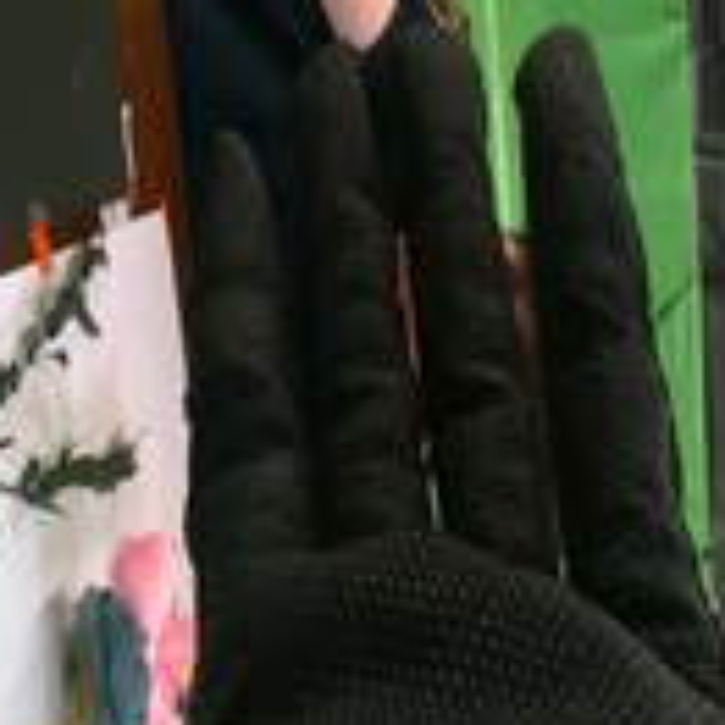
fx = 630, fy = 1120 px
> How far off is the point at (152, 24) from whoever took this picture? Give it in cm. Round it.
The distance from the camera to the point at (152, 24) is 50 cm.
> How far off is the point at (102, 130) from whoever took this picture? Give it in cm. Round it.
The distance from the camera to the point at (102, 130) is 37 cm.
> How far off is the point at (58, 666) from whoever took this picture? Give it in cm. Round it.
The distance from the camera to the point at (58, 666) is 27 cm.
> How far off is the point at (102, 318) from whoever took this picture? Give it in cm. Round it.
The distance from the camera to the point at (102, 318) is 34 cm.
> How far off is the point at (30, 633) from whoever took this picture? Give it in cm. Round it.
The distance from the camera to the point at (30, 633) is 25 cm.
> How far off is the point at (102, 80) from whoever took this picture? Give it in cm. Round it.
The distance from the camera to the point at (102, 80) is 37 cm.
